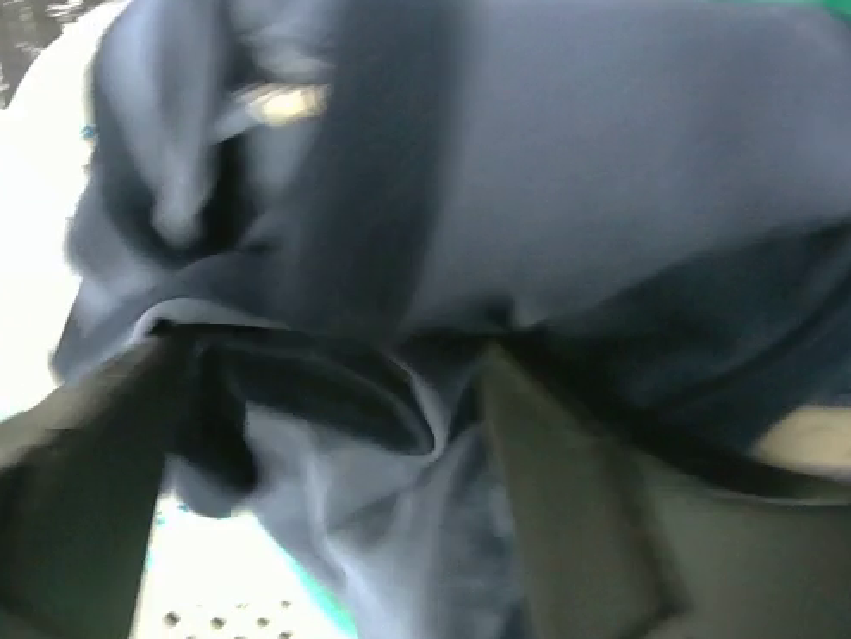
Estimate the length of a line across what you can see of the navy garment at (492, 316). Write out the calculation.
Physical size: about 16.8 cm
Endpoints: (71, 232), (842, 387)
Size in pixels = sqrt((842 - 71)^2 + (387 - 232)^2) = 786 px
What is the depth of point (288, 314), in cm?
12.7
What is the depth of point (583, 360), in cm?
11.2
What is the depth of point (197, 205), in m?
0.158
